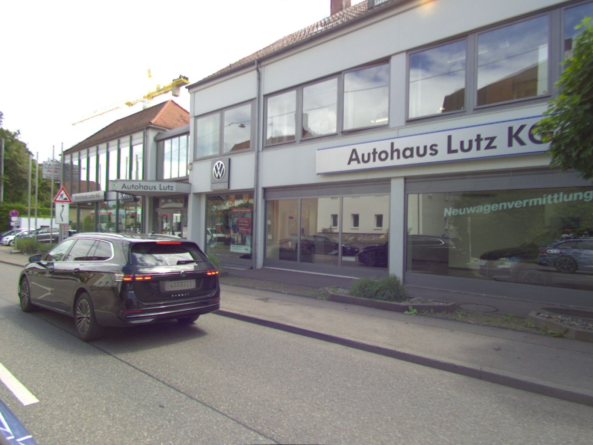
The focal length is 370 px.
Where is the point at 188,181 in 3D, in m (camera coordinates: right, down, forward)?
(-4.72, -1.72, 16.00)

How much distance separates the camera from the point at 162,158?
18880 millimetres

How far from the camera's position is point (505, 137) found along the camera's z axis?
26.8ft

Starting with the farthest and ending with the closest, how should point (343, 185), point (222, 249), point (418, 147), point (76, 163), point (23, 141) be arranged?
1. point (23, 141)
2. point (76, 163)
3. point (343, 185)
4. point (418, 147)
5. point (222, 249)

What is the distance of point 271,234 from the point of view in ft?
44.9

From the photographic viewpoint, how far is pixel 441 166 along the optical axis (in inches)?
371

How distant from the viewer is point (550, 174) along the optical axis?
25.9ft

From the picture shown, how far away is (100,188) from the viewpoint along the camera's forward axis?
21.3 meters

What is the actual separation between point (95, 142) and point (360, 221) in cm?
1660

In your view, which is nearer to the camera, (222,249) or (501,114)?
(222,249)

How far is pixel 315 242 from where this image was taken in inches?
652

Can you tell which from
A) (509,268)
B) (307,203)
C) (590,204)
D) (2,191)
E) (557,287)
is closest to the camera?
(557,287)

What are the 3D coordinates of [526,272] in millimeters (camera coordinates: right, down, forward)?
(5018, 1049, 8188)

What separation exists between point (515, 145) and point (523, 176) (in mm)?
687

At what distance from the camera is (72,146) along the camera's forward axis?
81.1 feet

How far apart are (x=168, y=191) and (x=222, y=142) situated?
244 inches

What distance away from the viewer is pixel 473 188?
14.4 meters

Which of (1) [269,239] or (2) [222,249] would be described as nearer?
(2) [222,249]

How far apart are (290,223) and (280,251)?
19.6ft

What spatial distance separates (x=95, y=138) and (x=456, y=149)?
2110 cm

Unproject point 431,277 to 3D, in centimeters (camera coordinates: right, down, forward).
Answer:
(344, 136, 953)

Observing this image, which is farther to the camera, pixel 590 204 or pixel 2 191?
pixel 2 191

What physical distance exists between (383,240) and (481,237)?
13787 mm
